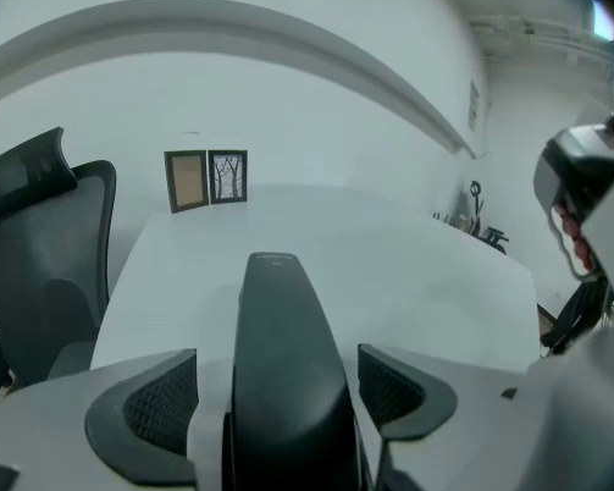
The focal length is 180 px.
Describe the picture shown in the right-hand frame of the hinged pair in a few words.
Dark bare trees on a pale background

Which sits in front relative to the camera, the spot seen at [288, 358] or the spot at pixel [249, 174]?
The spot seen at [288, 358].

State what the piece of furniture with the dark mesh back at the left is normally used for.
It is normally used for sitting on, often at a desk.

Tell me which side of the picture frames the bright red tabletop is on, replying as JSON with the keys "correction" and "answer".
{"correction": "The tabletop is white, not bright red.", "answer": "The frames stand at the far left corner of the white tabletop."}

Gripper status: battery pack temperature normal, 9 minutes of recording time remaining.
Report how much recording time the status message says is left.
The status message says 9 minutes of recording time remain.

